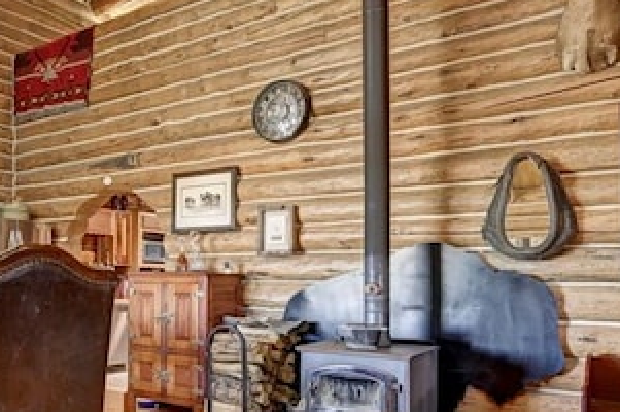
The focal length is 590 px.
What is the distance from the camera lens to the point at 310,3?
533 cm

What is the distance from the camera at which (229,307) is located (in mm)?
5097

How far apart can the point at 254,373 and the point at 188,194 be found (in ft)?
6.64

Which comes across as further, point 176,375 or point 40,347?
point 176,375

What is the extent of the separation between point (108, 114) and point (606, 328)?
489cm

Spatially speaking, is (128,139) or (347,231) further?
(128,139)

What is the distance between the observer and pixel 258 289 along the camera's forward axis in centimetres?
521

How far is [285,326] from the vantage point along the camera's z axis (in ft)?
15.5

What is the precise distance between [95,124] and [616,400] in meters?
5.26

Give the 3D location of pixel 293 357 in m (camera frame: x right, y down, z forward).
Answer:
(-0.15, 1.21, 4.73)

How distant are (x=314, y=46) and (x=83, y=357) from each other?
3.96 meters

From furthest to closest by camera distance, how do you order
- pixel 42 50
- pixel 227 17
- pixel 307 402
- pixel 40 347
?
pixel 42 50 > pixel 227 17 > pixel 307 402 > pixel 40 347

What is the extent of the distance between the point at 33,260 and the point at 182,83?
4.50 meters

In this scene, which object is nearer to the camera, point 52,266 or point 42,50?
point 52,266

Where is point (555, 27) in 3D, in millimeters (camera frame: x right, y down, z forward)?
(1550, -1162, 4447)

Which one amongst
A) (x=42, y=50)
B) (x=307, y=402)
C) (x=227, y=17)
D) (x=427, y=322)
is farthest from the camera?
(x=42, y=50)

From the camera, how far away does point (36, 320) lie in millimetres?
1628

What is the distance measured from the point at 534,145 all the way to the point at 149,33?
3.84 metres

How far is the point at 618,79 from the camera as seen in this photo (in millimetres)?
4237

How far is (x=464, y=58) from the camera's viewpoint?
185 inches

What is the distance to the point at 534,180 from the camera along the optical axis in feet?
14.3

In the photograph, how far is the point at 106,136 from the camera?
6.26m

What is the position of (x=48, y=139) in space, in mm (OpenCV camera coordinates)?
(-3161, -824, 6725)
